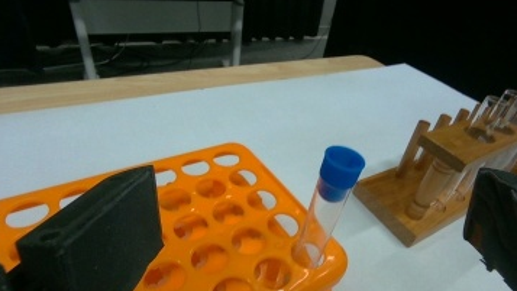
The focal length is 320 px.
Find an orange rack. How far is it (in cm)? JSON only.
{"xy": [225, 288], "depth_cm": 14.9}
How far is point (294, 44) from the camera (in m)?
2.482
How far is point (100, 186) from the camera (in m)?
0.073
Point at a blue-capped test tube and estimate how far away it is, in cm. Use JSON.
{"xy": [342, 164], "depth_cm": 12.2}
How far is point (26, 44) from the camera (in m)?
1.263
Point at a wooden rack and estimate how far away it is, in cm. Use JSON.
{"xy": [398, 191], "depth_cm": 27.1}
